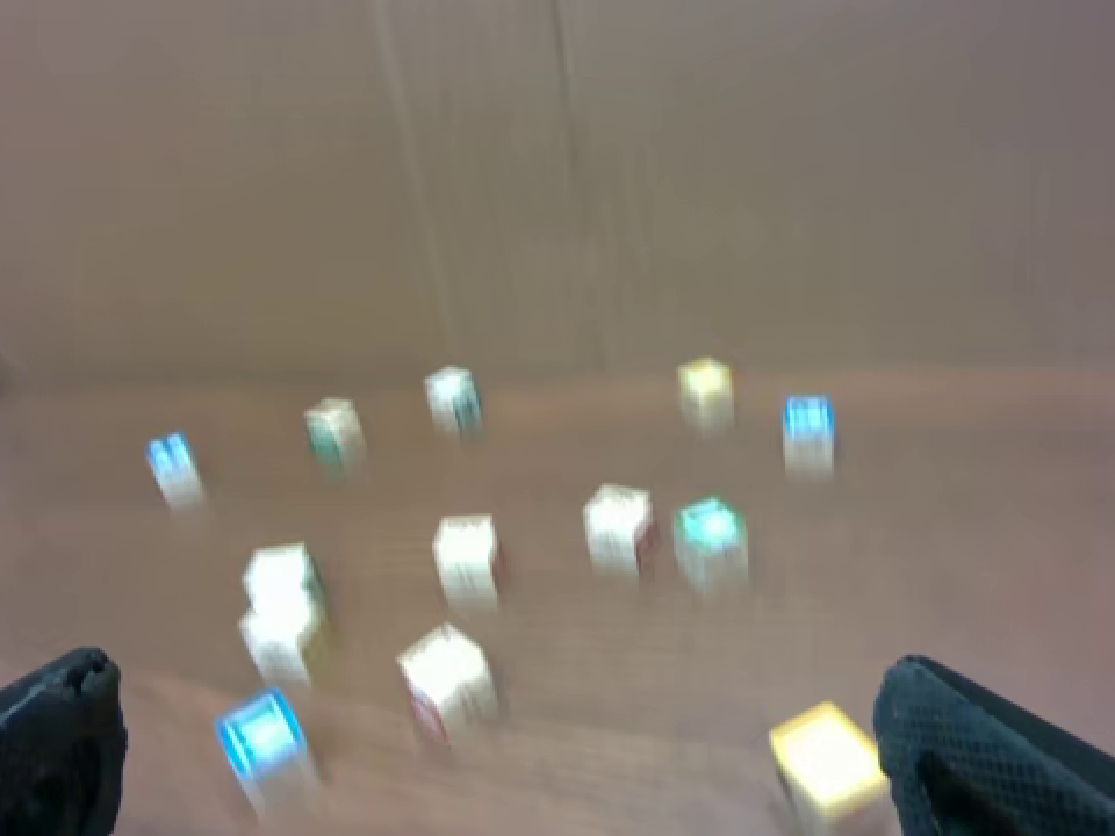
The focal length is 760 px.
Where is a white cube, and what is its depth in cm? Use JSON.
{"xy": [444, 665], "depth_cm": 34.0}
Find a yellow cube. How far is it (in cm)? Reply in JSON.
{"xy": [821, 744], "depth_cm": 27.2}
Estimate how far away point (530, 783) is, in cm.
31.3
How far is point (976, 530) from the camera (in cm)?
40.0
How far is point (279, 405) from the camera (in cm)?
73.0
